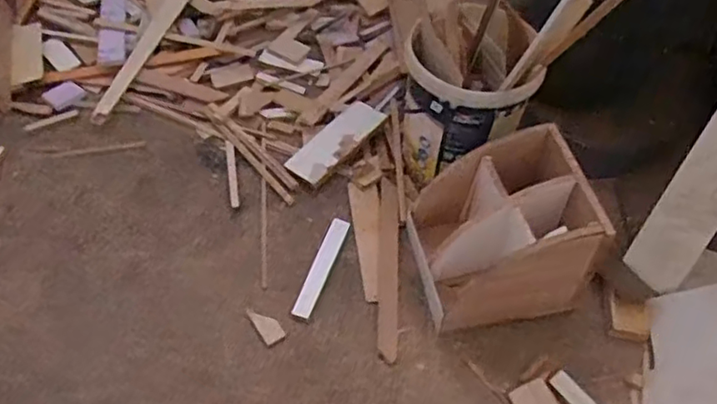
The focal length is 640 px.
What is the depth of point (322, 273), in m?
1.502
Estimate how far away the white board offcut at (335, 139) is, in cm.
168.4
